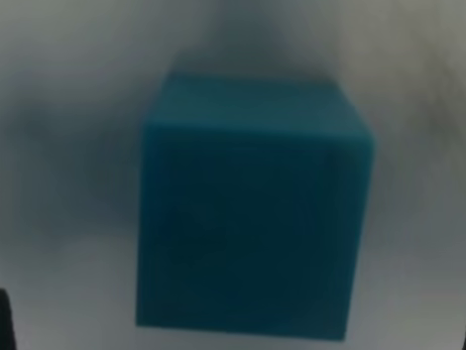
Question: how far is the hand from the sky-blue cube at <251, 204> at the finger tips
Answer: 2.6 cm

